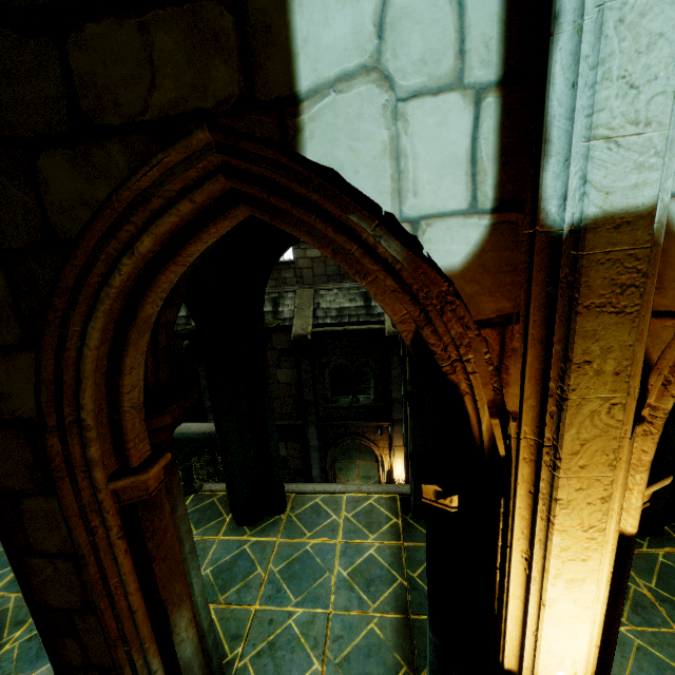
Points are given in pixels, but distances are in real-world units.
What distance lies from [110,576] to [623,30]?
3676 mm

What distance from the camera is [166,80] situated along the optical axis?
135cm

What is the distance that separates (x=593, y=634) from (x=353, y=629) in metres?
2.99

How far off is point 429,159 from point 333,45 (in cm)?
55

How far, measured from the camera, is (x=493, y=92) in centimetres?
124

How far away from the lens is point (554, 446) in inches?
57.8

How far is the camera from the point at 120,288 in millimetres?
1750

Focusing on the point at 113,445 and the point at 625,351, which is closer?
the point at 625,351

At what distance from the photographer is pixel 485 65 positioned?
1234 millimetres

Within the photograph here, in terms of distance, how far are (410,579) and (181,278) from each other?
4607 mm

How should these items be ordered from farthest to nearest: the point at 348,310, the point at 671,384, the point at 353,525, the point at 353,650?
the point at 348,310, the point at 353,525, the point at 353,650, the point at 671,384

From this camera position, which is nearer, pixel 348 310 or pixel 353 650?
pixel 353 650

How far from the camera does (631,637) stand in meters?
3.63

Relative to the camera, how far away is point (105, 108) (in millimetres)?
1399

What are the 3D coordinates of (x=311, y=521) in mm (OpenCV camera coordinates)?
(-422, 3008, 5516)

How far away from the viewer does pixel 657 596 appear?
402cm

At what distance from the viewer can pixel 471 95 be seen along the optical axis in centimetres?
126

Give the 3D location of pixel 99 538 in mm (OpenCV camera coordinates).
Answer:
(-1521, 1285, 2158)

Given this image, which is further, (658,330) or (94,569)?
(94,569)

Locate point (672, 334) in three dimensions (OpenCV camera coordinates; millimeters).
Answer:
(1390, -11, 1401)

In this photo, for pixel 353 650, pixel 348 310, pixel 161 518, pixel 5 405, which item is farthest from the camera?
pixel 348 310

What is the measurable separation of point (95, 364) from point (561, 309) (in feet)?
7.60

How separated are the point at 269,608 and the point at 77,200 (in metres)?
4.83
